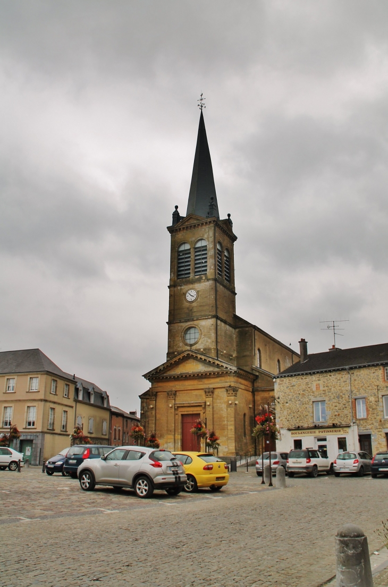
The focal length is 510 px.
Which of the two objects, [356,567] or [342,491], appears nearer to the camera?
[356,567]

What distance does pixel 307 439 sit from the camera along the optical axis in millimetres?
35562

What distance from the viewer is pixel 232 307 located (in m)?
48.8

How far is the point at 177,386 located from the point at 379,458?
70.6 feet

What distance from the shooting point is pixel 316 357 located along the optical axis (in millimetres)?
39406

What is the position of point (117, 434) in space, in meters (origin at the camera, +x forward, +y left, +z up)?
(60.69, 9.13, -16.81)

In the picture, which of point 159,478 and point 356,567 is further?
point 159,478

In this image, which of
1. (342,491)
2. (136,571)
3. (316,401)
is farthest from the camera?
(316,401)

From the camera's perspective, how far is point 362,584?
4699 millimetres

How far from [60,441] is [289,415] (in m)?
20.6

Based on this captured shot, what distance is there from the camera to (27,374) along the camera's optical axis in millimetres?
43344

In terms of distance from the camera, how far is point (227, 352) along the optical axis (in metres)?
46.0

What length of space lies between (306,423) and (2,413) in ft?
82.6

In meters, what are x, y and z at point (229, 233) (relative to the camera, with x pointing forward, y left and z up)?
(50.41, -3.49, 5.93)

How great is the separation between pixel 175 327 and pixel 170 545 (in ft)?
128

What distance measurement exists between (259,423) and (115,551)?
2063 cm

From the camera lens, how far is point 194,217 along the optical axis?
1923 inches

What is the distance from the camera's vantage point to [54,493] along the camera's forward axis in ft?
50.9

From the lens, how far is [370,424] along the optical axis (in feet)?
109

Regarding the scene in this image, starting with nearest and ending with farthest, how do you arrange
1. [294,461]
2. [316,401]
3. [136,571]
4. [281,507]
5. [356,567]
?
[356,567] < [136,571] < [281,507] < [294,461] < [316,401]

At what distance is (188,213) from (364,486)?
34.5 m

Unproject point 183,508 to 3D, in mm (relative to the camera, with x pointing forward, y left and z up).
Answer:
(12641, 257, -5332)

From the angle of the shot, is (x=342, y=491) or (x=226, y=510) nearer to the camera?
(x=226, y=510)
